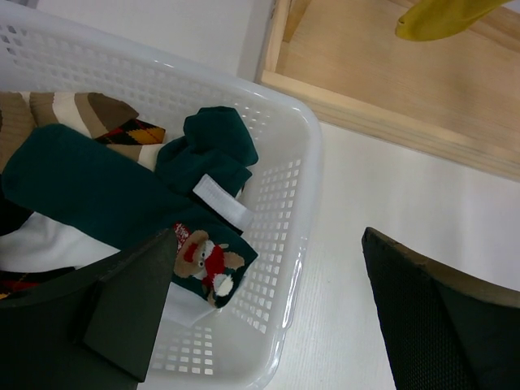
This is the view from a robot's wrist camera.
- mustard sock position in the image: (x=443, y=18)
